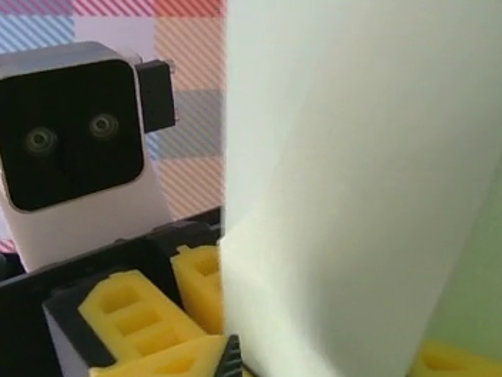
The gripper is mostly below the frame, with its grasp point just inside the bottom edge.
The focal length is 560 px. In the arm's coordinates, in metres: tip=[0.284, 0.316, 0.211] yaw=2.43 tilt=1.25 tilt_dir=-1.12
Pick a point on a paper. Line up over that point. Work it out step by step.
Paper: pixel (341, 254)
Where the gripper would land: (307, 362)
Error right in the image ≈ 0.012 m
Error up in the image ≈ 0.021 m
Image right, in the arm's axes = (cos(yaw), sin(yaw)) = (cos(2.43), sin(2.43)) = (-0.757, 0.653)
Image up, in the arm's axes = (-sin(yaw), cos(yaw)) = (-0.653, -0.757)
Move = error right × image right + error up × image up = 0.012 × (-0.757, 0.653) + 0.021 × (-0.653, -0.757) = (-0.023, -0.008) m
New position = tip + move = (0.284, 0.316) + (-0.023, -0.008) = (0.261, 0.308) m
Distance to move = √((-0.023)² + (-0.008)²) = 0.024 m
Lined up to begin with (within 0.02 m)? 0.024 ≥ 0.02, so no
